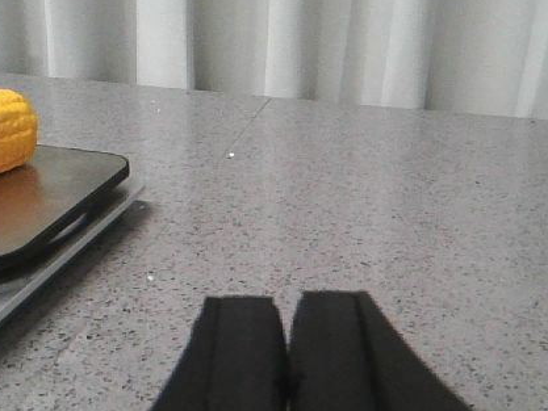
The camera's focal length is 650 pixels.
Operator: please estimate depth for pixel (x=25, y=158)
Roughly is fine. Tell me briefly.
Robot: About 37 cm.
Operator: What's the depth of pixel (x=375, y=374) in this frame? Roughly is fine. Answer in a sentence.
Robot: It's 9 cm away.
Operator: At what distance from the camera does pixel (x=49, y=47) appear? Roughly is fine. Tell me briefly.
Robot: Looks like 74 cm.
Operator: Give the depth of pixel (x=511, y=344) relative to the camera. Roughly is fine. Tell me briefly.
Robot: Depth: 30 cm.
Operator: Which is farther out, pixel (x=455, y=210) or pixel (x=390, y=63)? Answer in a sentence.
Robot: It would be pixel (x=390, y=63).
